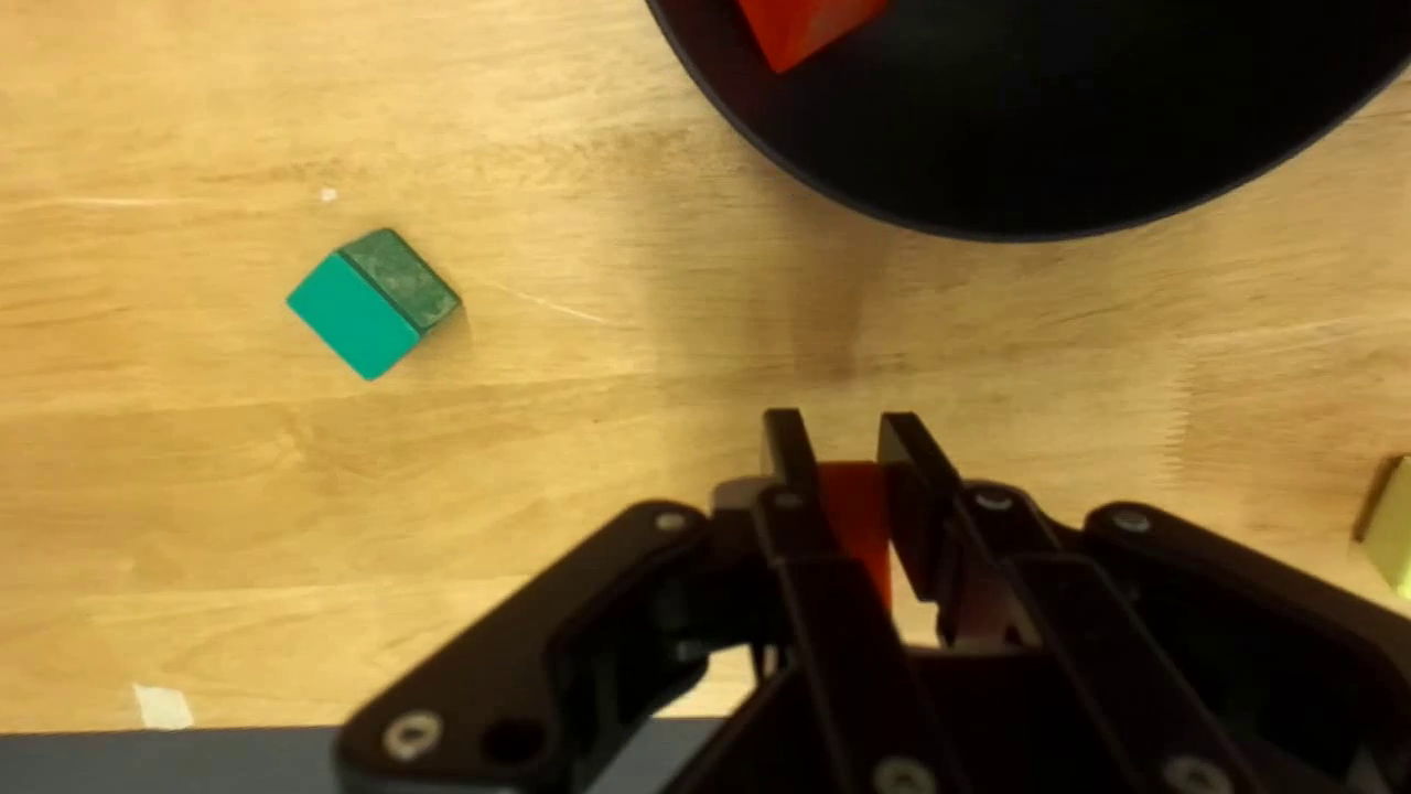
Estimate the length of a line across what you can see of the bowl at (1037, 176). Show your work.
Physical span ≈ 11.4 cm
Opposite edges: (729, 121), (1343, 121)
Apparent span = 1343 - 729 = 614 px
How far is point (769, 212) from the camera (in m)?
0.239
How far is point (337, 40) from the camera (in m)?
0.229
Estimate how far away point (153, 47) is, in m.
0.235
